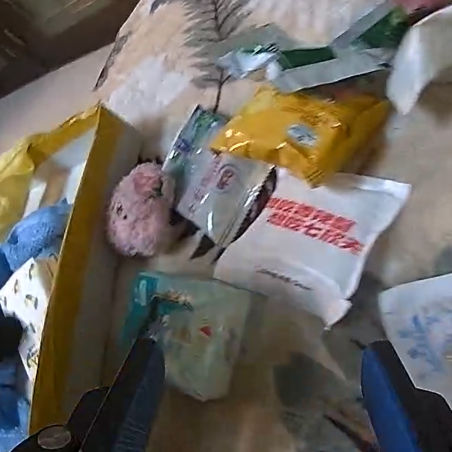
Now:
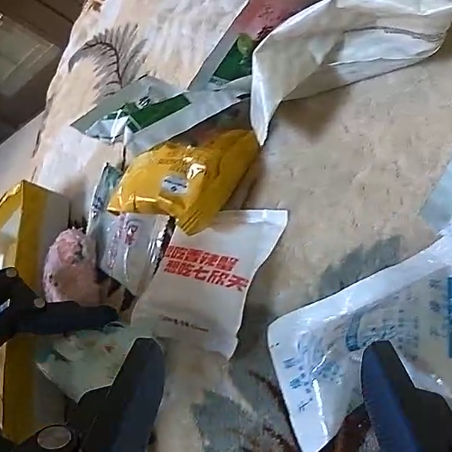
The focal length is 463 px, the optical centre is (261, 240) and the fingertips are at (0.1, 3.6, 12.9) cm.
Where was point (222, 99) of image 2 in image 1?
[367, 62]
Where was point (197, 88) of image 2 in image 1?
[340, 46]
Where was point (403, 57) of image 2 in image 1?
out of view
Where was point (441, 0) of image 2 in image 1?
out of view
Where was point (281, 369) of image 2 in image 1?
[395, 337]
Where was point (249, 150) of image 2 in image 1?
[376, 119]
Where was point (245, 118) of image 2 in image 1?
[381, 87]
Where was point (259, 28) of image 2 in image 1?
[415, 5]
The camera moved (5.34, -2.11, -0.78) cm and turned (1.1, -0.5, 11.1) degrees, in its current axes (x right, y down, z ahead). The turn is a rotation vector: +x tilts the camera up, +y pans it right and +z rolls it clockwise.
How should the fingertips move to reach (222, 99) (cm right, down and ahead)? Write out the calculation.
Same point in image 1: (367, 62)
Lens distortion: large, but it has little effect on this depth
With the camera's turn undone = (367, 62) rotated by (-1.1, 0.5, -11.1) degrees = (335, 54)
Parallax in x = 335 − 222 = 113 px
Pixels from centre = 335 − 261 = 74 px
Depth = (focal length × move right − pixels from centre × move ahead) / parallax = (463 × 5.34 − 74 × (-0.78)) / 113 = (2472.42 − (-57.72)) / 113 = 2530.14 / 113 = 22.4 cm
Right of the camera ≈ -2.0 cm
Down from the camera ≈ -7.1 cm
From the fingertips = (right, down, depth) − fingertips = (-2.0, -7.1, 22.4) − (0.1, 3.6, 12.9) = (-2.1, -10.7, 9.5) cm
Between the fingers? no
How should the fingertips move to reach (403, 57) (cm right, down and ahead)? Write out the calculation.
Same point in image 1: out of view, so can't triangulate
Depth ≈ 18.7 cm
Right of the camera ≈ 6.3 cm
Down from the camera ≈ -8.1 cm
From the fingertips = (right, down, depth) − fingertips = (6.3, -8.1, 18.7) − (0.1, 3.6, 12.9) = (6.2, -11.7, 5.8) cm
Between the fingers? no
